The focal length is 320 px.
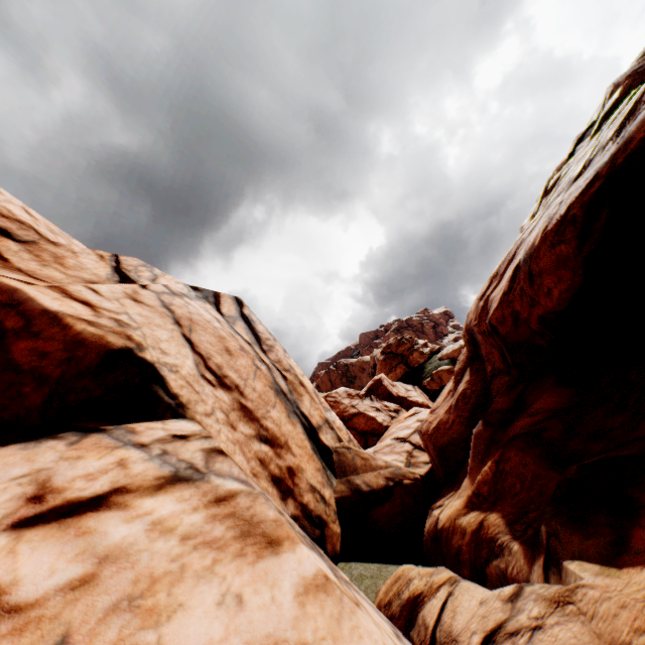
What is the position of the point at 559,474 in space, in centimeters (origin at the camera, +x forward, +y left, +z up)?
(589, -433, -277)

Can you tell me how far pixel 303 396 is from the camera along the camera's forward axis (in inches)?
586

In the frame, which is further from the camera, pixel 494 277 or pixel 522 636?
pixel 494 277

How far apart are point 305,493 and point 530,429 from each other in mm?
7123

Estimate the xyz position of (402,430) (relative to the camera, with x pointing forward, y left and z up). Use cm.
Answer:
(2038, -506, -684)

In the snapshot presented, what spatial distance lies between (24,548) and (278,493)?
681 centimetres

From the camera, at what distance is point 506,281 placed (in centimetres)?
784

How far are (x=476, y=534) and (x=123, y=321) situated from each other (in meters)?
9.27

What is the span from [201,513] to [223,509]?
0.30m

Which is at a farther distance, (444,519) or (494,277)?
(494,277)

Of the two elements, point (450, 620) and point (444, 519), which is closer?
point (450, 620)

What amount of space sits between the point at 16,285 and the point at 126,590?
6539mm

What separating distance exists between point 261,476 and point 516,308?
8.03 metres

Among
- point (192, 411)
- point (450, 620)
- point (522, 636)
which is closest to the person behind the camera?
point (522, 636)

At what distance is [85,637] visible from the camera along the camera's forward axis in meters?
2.94

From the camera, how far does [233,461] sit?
5.98 metres

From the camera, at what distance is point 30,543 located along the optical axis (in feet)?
12.1

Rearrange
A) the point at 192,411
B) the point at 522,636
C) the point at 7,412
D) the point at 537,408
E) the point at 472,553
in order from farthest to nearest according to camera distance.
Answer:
the point at 192,411
the point at 537,408
the point at 472,553
the point at 7,412
the point at 522,636

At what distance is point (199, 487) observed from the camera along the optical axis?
5090 millimetres

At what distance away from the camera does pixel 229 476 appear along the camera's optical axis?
5.45 meters

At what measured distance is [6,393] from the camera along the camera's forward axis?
5.85m

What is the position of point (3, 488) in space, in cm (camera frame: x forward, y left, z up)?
(436, 432, -224)

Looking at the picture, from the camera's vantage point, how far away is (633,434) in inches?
195
